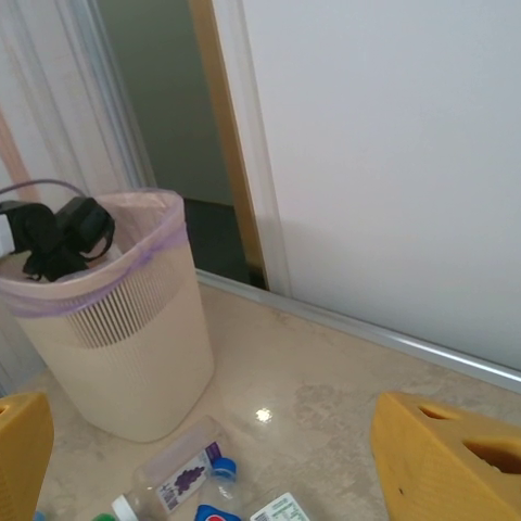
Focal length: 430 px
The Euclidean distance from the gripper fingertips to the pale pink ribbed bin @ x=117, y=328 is 45 cm.
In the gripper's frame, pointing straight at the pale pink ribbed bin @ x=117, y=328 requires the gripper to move down.
